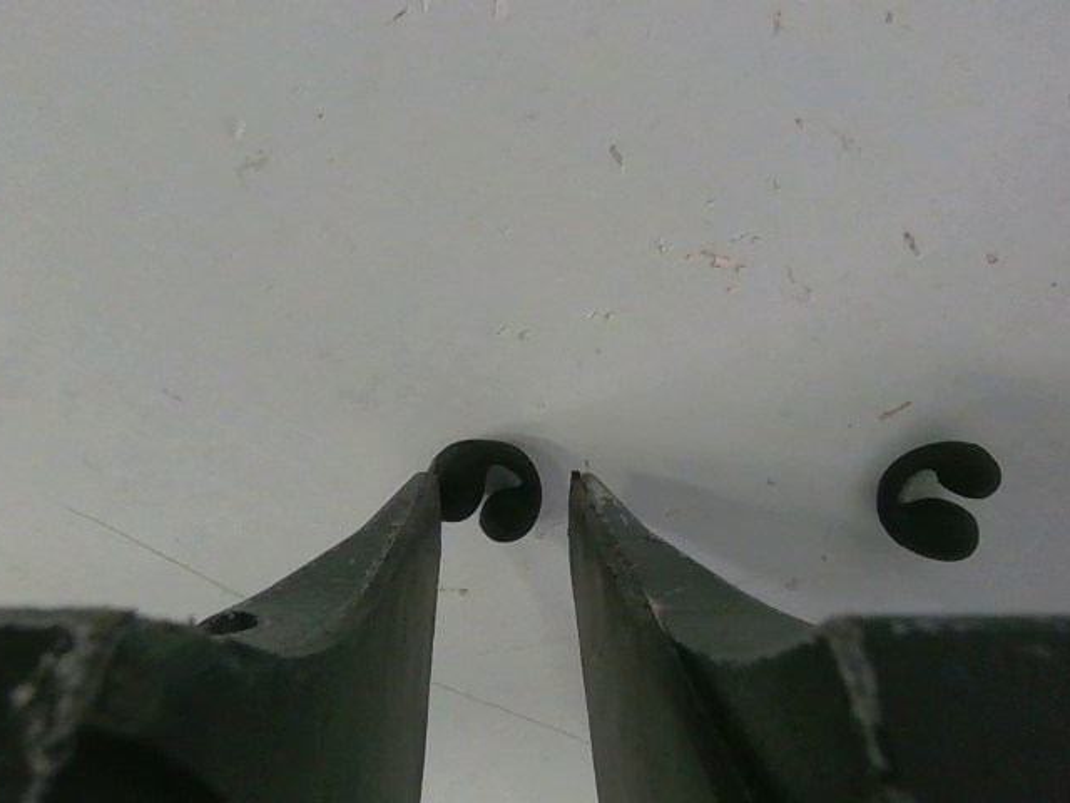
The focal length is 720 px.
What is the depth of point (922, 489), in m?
0.16
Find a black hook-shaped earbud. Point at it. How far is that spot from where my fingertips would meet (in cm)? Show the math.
Where the fingertips would meet: at (503, 487), depth ~ 14.9 cm
Black hook-shaped earbud: at (930, 526), depth ~ 16.0 cm
Ahead = object depth - fingertip depth = 16.0 - 14.9 = 1.1 cm
Right of the fingertips ~ 9.6 cm
Down from the fingertips ~ 1.0 cm
Total distance = sqrt(ahead**2 + right**2 + down**2) = sqrt(1.1**2 + 9.6**2 + 1.0**2) = 9.7 cm
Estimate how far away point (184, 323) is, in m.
0.15
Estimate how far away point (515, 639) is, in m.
0.18
